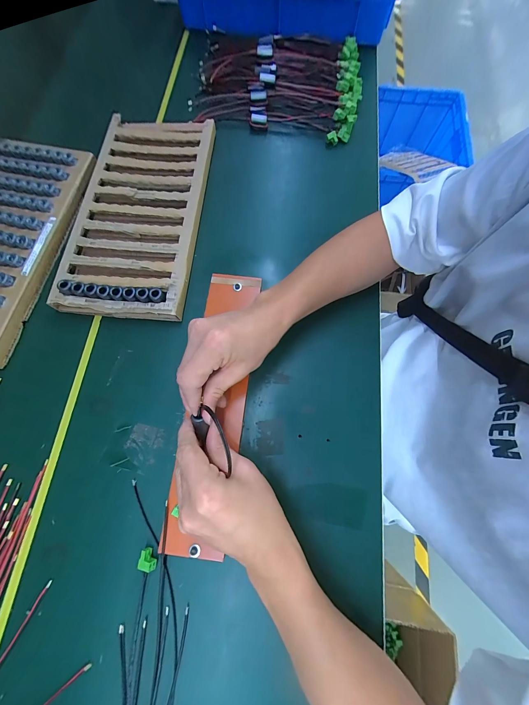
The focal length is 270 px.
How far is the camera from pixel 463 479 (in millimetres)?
233

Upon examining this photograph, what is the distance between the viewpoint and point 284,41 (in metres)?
0.492

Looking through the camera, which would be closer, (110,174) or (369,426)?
(369,426)

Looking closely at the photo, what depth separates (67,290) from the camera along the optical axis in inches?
14.05

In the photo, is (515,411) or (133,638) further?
(133,638)

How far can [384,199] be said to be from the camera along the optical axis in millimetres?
839

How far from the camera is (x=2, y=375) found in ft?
1.159

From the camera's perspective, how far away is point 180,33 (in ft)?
1.973

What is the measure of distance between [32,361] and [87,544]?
24.0cm

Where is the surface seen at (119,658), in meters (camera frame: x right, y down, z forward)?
(-0.146, 0.308, 0.269)

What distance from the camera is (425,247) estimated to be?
300mm

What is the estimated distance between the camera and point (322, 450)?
32.6 cm

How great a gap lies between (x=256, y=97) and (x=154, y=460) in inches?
23.89

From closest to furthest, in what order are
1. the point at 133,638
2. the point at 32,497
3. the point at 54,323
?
the point at 133,638 → the point at 32,497 → the point at 54,323

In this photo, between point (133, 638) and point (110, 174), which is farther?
point (110, 174)

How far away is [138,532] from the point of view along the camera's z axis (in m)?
0.301

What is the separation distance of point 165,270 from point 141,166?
0.210 m

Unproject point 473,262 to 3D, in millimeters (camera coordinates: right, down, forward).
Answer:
(192, -82, 244)

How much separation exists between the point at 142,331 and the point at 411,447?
1.264 feet

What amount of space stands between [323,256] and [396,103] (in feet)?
3.488

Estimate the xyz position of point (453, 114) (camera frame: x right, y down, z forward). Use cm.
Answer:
(67.2, -84.8, 95.0)

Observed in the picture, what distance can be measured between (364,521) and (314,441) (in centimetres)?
10.1

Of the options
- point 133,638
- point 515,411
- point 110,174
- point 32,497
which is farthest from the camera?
point 110,174
